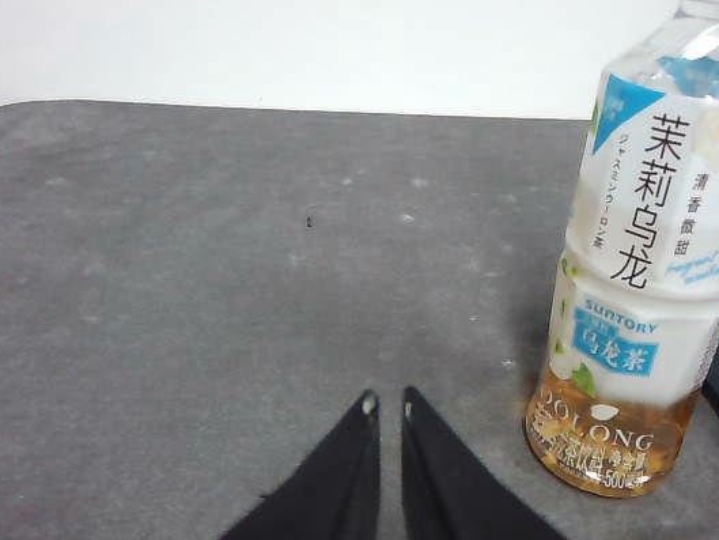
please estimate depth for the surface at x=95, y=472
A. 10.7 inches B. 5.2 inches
A
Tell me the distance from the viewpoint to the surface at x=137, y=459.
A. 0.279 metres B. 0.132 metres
A
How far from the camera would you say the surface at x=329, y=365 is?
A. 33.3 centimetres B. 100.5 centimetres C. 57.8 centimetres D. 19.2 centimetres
A
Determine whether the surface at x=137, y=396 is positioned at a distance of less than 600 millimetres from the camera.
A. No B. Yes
B
